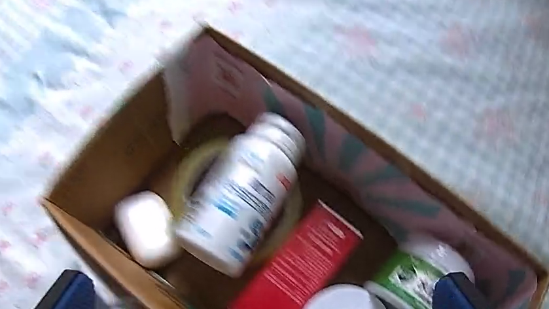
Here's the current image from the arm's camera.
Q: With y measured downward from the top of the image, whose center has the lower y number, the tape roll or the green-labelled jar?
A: the tape roll
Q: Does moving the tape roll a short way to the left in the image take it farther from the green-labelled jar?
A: yes
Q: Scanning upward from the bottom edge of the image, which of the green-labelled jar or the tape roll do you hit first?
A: the green-labelled jar
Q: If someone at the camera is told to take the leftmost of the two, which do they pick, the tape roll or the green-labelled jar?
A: the tape roll
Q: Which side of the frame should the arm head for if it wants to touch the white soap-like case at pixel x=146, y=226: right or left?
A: left
